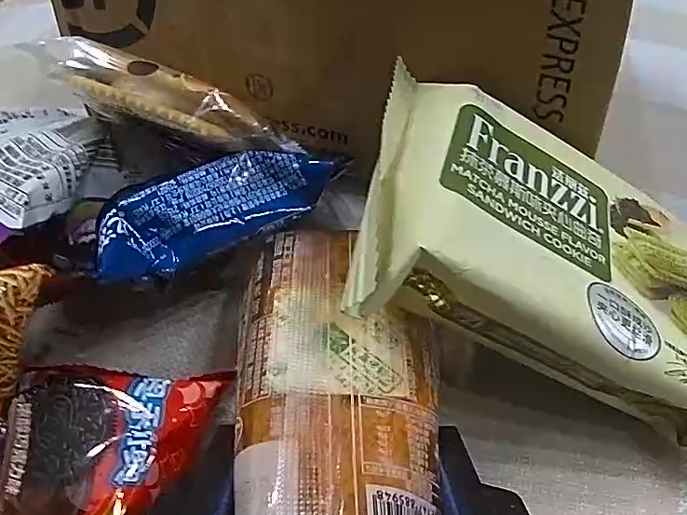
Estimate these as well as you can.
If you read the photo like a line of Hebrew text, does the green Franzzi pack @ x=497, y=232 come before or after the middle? before
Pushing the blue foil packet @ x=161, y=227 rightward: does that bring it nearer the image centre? yes
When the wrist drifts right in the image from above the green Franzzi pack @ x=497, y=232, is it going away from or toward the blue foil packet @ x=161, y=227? away from
